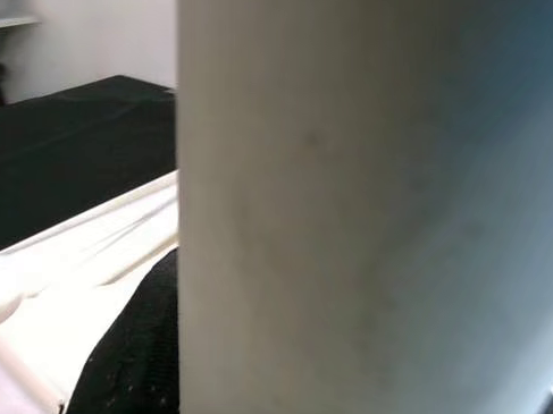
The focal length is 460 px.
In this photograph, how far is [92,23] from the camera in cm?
79.0

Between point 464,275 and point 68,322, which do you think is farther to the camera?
point 68,322

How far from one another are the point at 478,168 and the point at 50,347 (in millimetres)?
336

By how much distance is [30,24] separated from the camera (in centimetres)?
82.9

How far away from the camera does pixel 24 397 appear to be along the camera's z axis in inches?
10.99

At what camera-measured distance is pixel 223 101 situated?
51mm

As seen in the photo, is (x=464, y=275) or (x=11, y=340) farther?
(x=11, y=340)

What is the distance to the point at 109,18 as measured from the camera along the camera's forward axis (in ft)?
2.549

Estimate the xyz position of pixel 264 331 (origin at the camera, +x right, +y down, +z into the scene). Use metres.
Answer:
(-0.002, 0.016, 0.058)

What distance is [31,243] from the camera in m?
0.360

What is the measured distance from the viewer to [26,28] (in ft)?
2.745

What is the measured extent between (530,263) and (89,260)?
0.366 m

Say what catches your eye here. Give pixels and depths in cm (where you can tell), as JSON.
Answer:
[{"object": "cloth", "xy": [16, 154]}, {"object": "leg", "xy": [378, 201], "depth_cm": 4.9}]

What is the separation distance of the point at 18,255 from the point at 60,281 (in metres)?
0.038

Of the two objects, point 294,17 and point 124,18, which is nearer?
point 294,17

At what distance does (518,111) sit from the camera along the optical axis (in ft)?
0.147

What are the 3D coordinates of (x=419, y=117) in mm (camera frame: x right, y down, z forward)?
(14, -9, 45)
